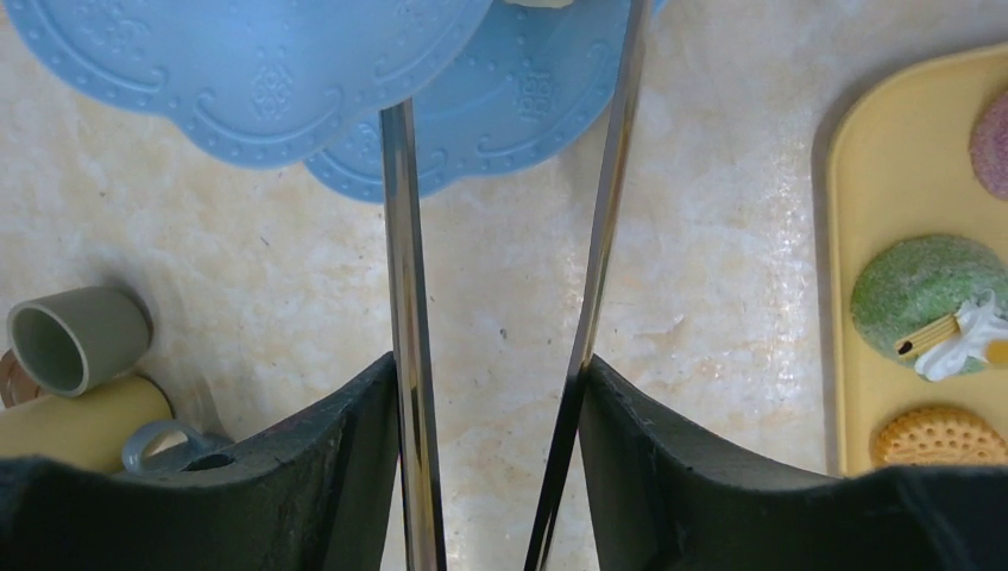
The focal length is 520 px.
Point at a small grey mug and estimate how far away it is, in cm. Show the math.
Pixel: (79, 330)
Opposite edges: (69, 292), (92, 386)
Size in the image = √((92 - 69)² + (386 - 292)²) = 97 px
True size ≈ 6.2 cm
Depth = focal length · true size / size in the image = 520 · 6.2 / 97 = 33.2 cm
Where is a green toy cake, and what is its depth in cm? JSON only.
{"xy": [939, 270], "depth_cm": 19.0}
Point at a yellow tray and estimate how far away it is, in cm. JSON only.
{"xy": [905, 189], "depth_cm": 20.4}
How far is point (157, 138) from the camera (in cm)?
31.0
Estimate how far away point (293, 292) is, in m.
0.317
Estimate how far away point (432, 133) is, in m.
0.244
